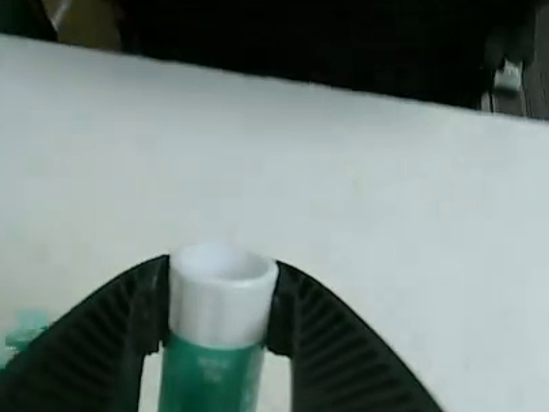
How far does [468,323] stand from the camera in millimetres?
398

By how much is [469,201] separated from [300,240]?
12.8cm

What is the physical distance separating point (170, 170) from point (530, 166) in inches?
10.60

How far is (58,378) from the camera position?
0.095m

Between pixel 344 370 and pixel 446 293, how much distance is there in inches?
12.81

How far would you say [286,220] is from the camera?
0.433 meters

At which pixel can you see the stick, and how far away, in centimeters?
[210, 396], 12.7 centimeters

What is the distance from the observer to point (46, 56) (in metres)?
0.514

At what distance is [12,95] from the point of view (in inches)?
19.22

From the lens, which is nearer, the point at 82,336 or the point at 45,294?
the point at 82,336

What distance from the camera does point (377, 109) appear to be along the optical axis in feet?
1.624

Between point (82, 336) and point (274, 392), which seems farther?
point (274, 392)

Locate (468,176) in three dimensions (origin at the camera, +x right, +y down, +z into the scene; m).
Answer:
(0.143, -0.022, 0.461)

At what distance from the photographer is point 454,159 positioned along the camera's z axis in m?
0.470

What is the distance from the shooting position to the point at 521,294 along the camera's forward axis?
1.346ft

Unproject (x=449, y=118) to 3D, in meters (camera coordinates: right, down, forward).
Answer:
(0.138, -0.070, 0.492)

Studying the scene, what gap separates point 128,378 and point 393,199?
1.194 ft
